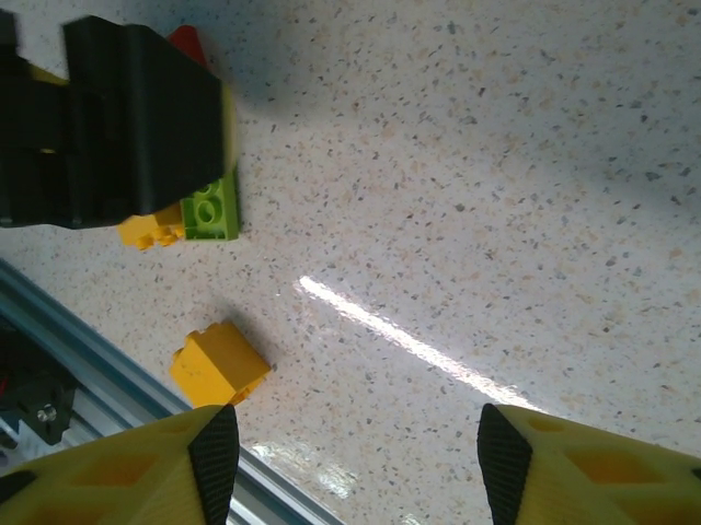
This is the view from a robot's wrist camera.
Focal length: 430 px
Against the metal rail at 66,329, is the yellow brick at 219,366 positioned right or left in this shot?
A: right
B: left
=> A: right
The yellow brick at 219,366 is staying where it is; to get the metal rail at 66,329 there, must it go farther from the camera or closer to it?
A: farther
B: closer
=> B: closer
